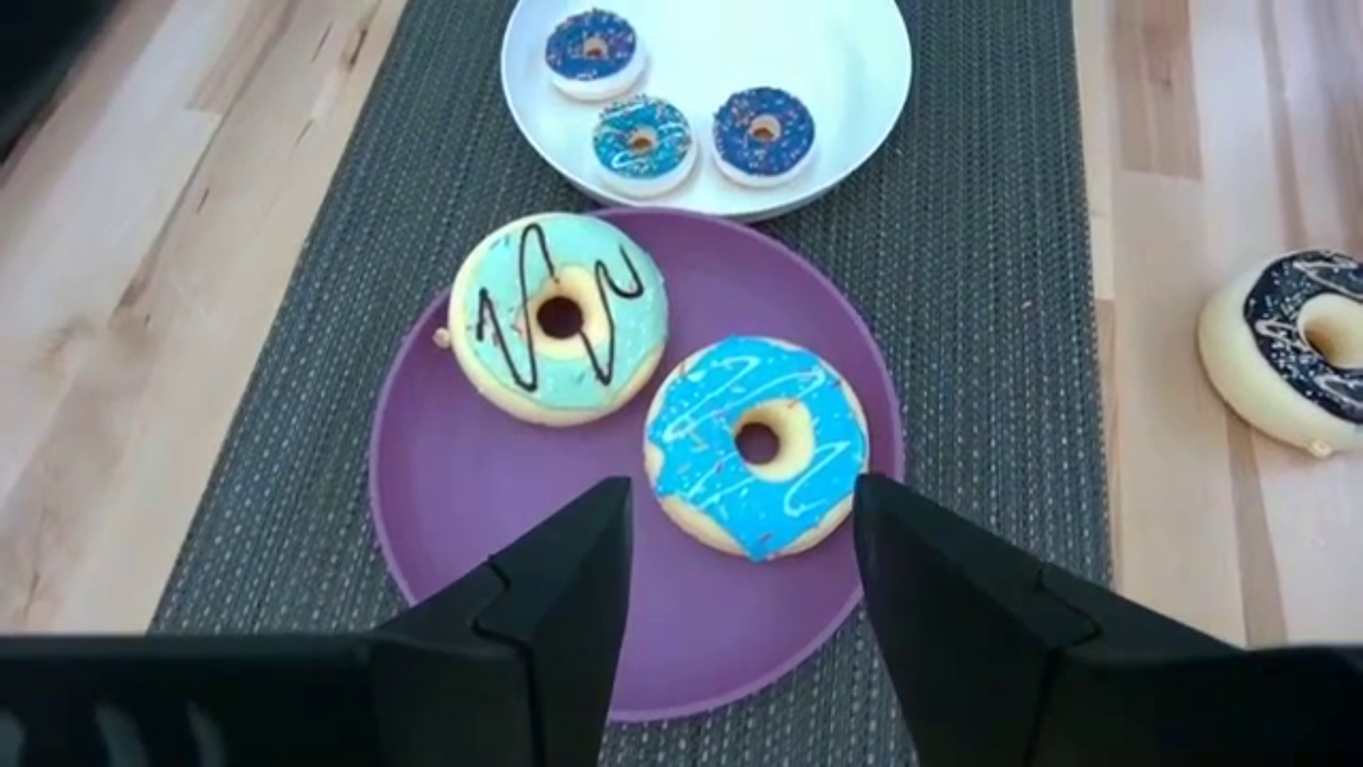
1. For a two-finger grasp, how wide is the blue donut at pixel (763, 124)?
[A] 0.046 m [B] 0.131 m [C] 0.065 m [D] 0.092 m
A
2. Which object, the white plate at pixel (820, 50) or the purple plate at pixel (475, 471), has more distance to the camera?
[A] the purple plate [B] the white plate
B
